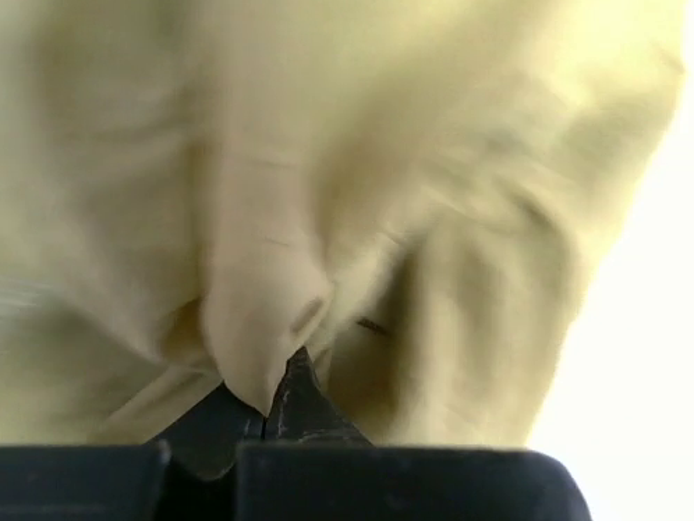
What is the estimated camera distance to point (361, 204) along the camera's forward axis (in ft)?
0.536

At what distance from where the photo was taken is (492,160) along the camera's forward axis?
0.576ft

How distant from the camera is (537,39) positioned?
0.168m

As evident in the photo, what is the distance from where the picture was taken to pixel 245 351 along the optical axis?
135 mm

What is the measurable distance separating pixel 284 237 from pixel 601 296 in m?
0.127

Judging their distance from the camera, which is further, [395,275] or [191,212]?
[395,275]

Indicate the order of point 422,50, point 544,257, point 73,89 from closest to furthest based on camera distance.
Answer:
point 73,89 < point 422,50 < point 544,257

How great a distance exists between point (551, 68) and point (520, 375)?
102mm

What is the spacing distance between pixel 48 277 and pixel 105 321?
2.0 cm

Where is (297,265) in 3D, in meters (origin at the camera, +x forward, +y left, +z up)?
(0.155, 0.014, -0.001)

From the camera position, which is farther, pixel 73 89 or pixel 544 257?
pixel 544 257

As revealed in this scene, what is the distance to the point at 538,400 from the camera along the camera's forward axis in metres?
0.211

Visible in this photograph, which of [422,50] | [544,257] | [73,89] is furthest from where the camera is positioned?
[544,257]

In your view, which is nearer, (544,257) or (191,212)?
(191,212)

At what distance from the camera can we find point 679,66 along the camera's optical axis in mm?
190

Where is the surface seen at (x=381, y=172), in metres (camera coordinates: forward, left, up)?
(0.164, -0.010, 0.026)

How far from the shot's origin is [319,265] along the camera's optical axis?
0.522ft

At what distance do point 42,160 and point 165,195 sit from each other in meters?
0.032

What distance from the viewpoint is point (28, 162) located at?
0.447 ft

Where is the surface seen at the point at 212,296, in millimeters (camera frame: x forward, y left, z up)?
(153, 38, -10)

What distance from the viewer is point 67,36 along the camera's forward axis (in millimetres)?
133

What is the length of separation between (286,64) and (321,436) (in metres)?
0.105
